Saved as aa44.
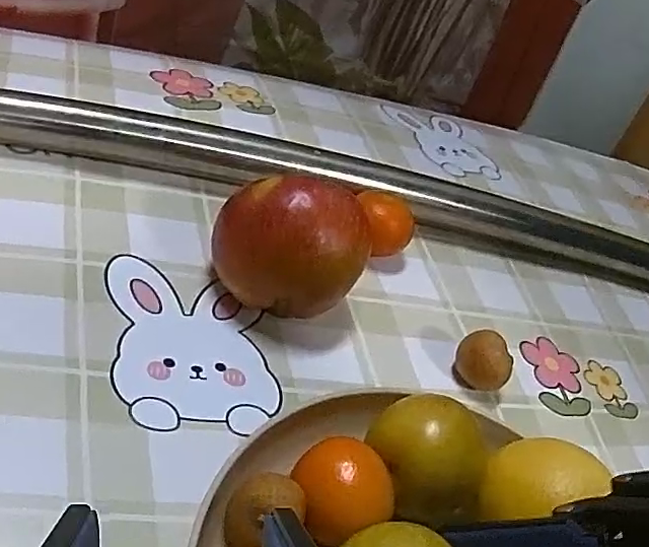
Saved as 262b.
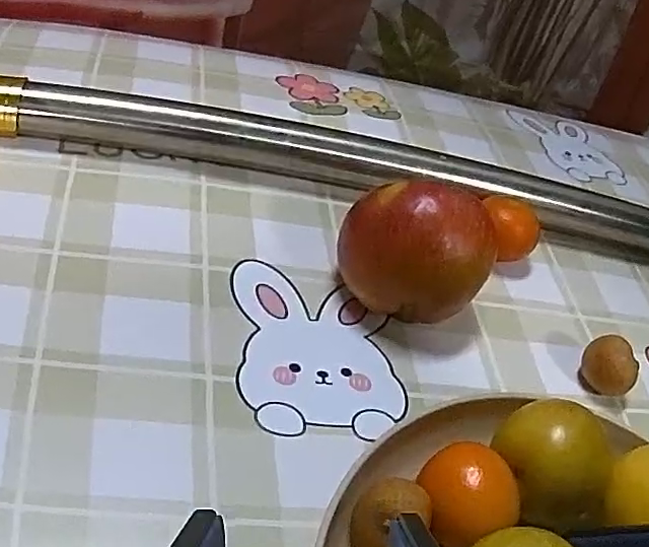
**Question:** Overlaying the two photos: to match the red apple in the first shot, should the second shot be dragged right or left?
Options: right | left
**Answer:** left

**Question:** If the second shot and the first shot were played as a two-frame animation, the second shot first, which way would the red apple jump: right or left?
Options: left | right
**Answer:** left

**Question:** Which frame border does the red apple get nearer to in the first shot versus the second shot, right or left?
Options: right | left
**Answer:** left

